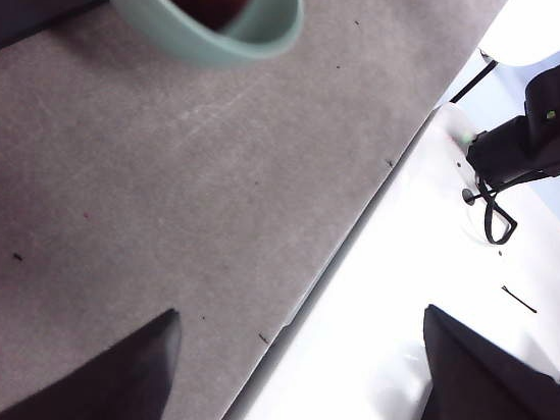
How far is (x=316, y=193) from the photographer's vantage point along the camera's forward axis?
1.275ft

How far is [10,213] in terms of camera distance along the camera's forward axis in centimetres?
27.0

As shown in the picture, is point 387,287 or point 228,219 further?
point 387,287

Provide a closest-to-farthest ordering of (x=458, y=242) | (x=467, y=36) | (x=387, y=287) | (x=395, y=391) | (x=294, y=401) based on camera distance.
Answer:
(x=294, y=401) → (x=395, y=391) → (x=387, y=287) → (x=458, y=242) → (x=467, y=36)

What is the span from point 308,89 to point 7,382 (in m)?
0.314

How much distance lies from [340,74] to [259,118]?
0.118m

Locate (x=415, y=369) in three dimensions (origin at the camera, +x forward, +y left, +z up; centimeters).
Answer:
(38.4, -11.3, -13.4)

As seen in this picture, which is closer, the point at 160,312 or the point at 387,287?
the point at 160,312

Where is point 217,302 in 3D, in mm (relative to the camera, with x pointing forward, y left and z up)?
(315, 42, -62)

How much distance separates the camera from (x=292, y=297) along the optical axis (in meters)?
0.345

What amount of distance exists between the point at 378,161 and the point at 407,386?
202mm

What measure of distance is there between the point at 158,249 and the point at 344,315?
6.04 inches

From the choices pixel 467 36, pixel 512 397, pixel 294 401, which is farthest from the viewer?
pixel 467 36

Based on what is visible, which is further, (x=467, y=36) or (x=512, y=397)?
(x=467, y=36)

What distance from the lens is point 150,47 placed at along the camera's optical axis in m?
0.350

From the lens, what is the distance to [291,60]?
1.385 feet

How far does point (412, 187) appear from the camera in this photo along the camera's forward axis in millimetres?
454

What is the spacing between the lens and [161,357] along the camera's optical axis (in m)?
0.109

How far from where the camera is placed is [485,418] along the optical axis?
0.285 ft

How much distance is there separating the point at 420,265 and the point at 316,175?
132mm

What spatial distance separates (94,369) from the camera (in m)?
0.091

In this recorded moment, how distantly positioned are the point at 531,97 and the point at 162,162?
1.113 feet

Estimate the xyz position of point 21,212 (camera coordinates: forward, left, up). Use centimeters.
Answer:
(27.3, 14.6, -0.1)
